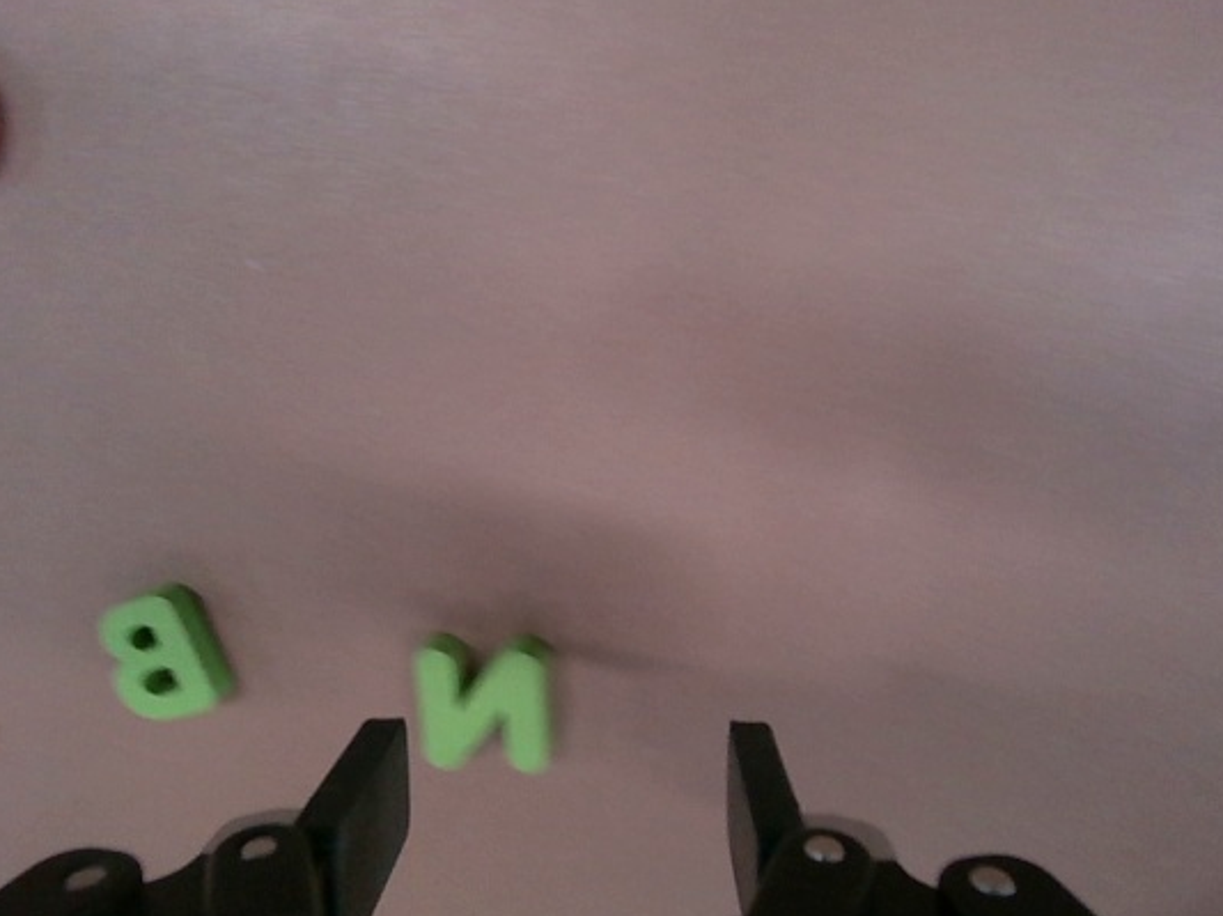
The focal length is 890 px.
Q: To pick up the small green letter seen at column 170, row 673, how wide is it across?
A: about 0.026 metres
